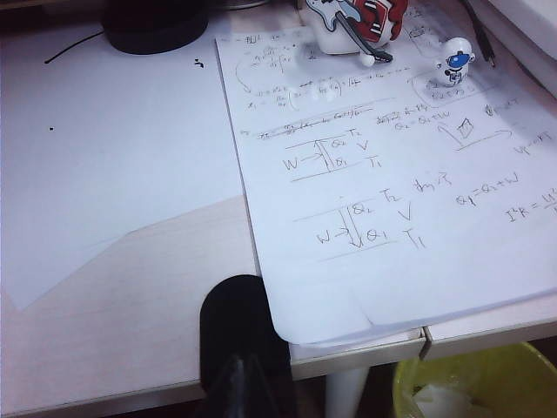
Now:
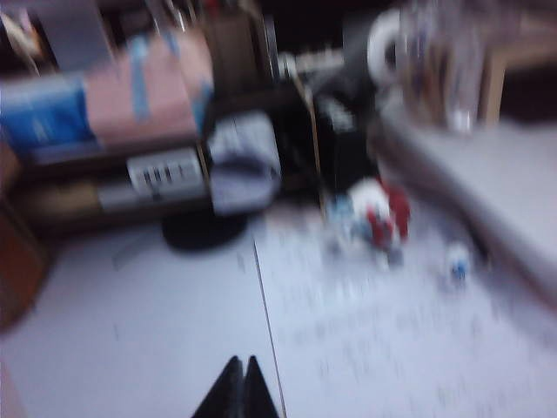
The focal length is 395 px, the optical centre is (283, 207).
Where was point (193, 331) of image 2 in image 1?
[142, 131]
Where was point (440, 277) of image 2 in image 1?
[433, 75]
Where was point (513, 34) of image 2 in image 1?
out of view
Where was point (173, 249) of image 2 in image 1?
[115, 46]
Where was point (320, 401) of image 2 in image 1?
[288, 195]
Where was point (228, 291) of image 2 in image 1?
[183, 91]
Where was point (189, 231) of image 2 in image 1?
[133, 23]
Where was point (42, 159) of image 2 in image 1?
out of view
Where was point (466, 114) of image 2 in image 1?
out of view
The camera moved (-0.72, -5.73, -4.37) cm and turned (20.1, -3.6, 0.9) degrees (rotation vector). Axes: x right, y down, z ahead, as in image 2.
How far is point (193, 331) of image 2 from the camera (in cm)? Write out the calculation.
Same point in image 1: (142, 131)
Lens distortion: small
With the camera's turn undone = (142, 131) rotated by (-20.1, 3.6, -0.9) degrees = (170, 273)
Disparity in y = 273 − 331 = -58 px
Pixels from centre = 273 − 207 = 66 px
Depth = (focal length × move down − pixels from centre × move ahead) / disparity = (395 × (-5.73) − 66 × (-4.37)) / (-58) = (-2263.35 − (-288.42)) / (-58) = -1974.93 / (-58) = 34.1 cm
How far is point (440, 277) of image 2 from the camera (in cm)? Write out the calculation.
Same point in image 1: (433, 75)
Lens distortion: small
With the camera's turn undone = (433, 75) rotated by (-20.1, 3.6, -0.9) degrees = (452, 214)
Disparity in y = 214 − 277 = -63 px
Pixels from centre = 214 − 207 = 7 px
Depth = (focal length × move down − pixels from centre × move ahead) / disparity = (395 × (-5.73) − 7 × (-4.37)) / (-63) = (-2263.35 − (-30.59)) / (-63) = -2232.76 / (-63) = 35.4 cm
